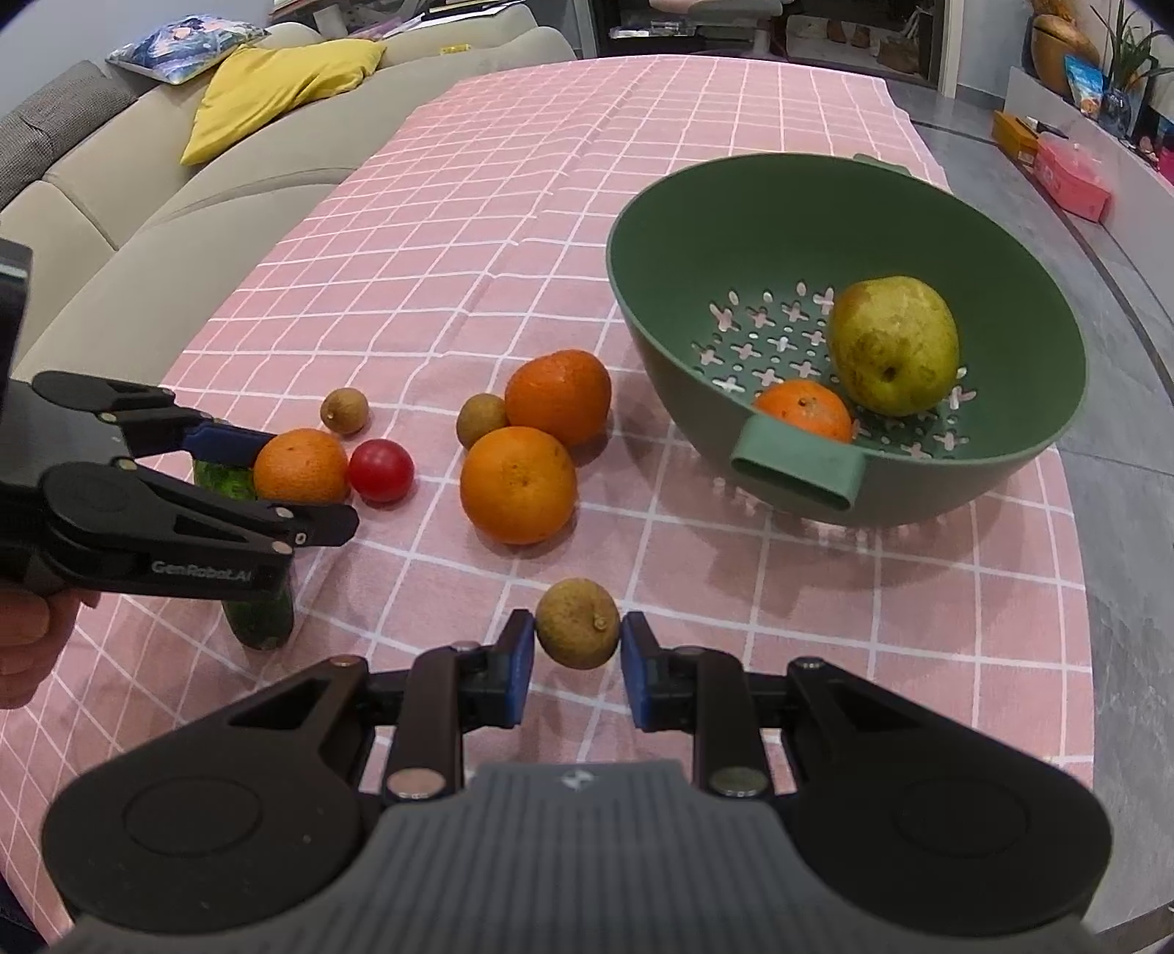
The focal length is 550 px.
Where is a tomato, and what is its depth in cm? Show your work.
Position in the image: (380, 470)
Edges: (380, 439), (380, 506)
Span in pixels = 506 - 439 = 67 px
True span: about 3.0 cm
Depth = focal length * true span / span in pixels = 550 * 3.0 / 67 = 24.6 cm
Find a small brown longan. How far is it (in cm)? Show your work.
Position in the image: (578, 624)
Edges: (577, 577), (577, 670)
Span in pixels = 670 - 577 = 93 px
True span: about 2.4 cm
Depth = focal length * true span / span in pixels = 550 * 2.4 / 93 = 14.2 cm
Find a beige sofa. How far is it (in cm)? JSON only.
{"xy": [184, 213], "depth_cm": 64.1}
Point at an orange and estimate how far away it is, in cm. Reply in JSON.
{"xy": [804, 408], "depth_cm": 19.0}
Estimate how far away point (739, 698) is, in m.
0.079
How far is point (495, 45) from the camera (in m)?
0.976
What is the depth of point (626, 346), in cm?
27.5
